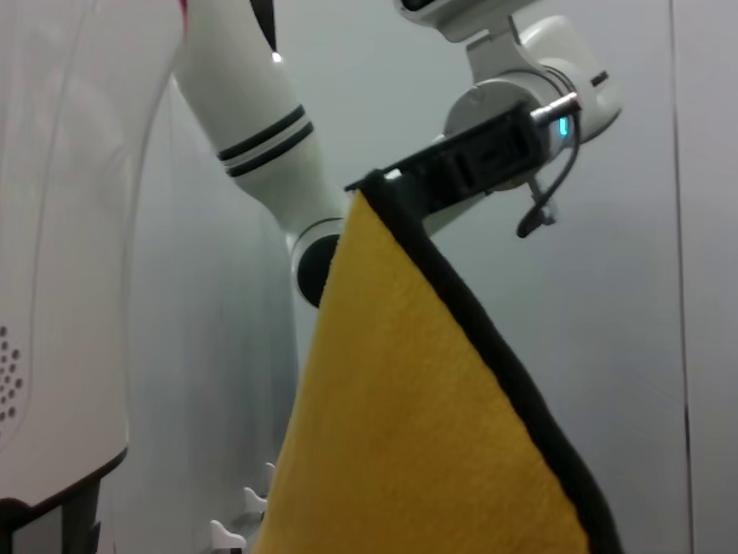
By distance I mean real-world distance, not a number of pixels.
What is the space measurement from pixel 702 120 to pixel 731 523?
396 mm

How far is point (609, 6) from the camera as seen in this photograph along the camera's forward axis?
70.5 cm

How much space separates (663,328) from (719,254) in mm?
88

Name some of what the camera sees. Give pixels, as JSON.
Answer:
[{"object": "towel", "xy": [409, 432]}]

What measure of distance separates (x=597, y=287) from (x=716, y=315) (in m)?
0.115

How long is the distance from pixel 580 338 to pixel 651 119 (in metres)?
0.225

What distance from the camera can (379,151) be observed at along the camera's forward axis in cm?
76.0

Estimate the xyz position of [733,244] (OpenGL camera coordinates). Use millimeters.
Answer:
(351, 31, -705)

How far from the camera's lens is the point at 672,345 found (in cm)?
72.4

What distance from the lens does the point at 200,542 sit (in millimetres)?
866

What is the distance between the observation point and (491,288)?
752 millimetres

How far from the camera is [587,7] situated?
0.709m

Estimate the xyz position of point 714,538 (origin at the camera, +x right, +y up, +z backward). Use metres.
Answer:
(0.343, -0.260, -0.727)

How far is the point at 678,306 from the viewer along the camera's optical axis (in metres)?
0.720

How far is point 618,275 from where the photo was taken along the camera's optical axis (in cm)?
72.8
